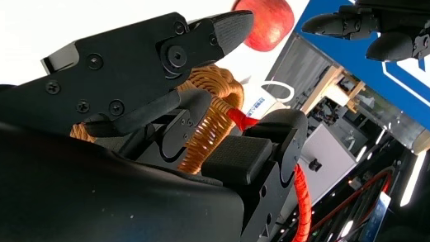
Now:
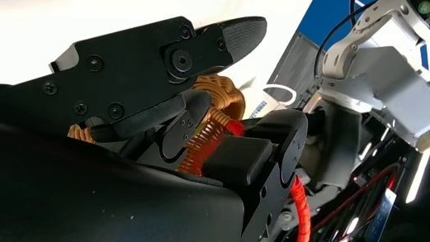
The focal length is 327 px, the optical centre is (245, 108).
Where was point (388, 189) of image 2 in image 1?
[382, 192]
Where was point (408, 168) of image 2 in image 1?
[402, 171]
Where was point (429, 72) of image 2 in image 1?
[425, 73]
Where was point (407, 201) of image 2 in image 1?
[401, 205]
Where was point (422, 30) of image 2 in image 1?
moved
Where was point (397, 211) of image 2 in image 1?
[391, 214]
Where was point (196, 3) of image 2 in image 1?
out of view
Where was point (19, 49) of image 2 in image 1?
[14, 28]
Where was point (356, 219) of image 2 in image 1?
[351, 222]
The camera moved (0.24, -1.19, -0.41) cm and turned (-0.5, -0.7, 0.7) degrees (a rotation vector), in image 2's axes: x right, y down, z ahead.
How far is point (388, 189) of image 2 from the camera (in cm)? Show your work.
Same point in image 1: (382, 192)
Lens distortion: small
With the camera's turn undone = (382, 192) rotated by (0.5, 0.7, -0.7) degrees = (387, 188)
Parallax in x = 387 - 388 = -1 px, too small to triangulate
Estimated depth ~ 458.8 cm
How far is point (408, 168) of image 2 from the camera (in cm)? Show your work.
Same point in image 1: (402, 171)
Lens distortion: small
With the camera's turn undone = (402, 171) rotated by (0.5, 0.7, -0.7) degrees = (407, 166)
Parallax in y = 166 - 168 = -2 px, too small to triangulate
Estimated depth ~ 466.0 cm
